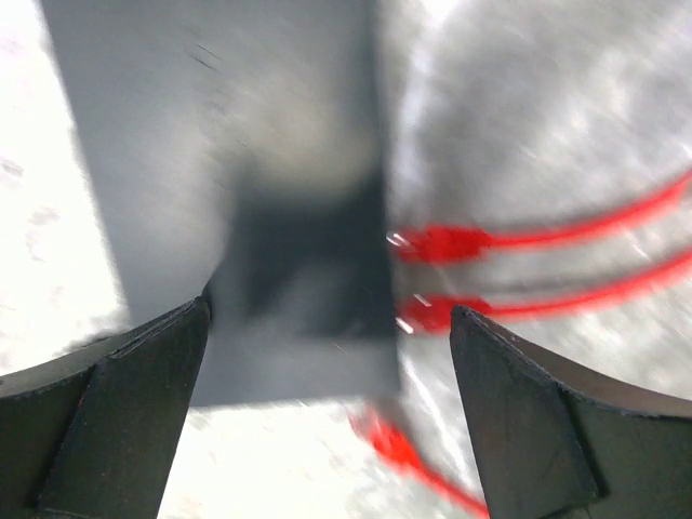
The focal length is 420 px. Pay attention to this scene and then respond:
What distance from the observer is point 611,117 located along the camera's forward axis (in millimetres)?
154

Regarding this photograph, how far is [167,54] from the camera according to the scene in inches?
5.09

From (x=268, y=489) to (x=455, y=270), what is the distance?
0.146m

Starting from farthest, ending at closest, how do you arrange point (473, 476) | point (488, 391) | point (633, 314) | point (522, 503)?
point (473, 476), point (633, 314), point (488, 391), point (522, 503)

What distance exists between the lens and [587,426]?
0.064 meters

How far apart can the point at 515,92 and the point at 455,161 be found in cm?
3.2

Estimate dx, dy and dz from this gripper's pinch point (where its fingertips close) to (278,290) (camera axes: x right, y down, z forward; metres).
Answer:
(-0.018, -0.008, 0.002)

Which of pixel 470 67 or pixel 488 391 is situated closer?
pixel 488 391

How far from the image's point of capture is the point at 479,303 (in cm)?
16.7

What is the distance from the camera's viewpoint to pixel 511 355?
96 mm

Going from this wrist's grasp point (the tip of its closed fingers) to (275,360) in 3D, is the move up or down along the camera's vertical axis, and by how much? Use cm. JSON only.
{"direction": "down", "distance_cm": 2.0}

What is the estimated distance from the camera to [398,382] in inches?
6.45

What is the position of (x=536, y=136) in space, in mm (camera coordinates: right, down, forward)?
(72, -47, 157)

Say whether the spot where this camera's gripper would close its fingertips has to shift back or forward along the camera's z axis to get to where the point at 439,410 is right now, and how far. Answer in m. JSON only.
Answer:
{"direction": "forward", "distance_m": 0.047}

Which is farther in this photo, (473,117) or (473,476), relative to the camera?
(473,476)

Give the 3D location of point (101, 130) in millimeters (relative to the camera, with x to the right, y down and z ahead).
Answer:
(-79, -43, 136)

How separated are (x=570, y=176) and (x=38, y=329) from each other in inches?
9.21

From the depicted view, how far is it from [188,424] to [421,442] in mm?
112

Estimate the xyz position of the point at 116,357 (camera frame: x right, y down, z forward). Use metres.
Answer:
(-0.050, 0.021, 0.093)

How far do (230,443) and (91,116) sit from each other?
15.5 cm

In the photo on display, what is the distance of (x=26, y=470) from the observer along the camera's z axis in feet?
0.218

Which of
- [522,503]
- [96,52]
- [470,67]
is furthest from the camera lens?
[470,67]

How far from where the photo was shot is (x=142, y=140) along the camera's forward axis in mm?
137

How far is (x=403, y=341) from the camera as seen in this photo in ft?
0.608

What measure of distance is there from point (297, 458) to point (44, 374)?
150 millimetres

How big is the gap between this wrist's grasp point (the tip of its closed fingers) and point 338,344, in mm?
16
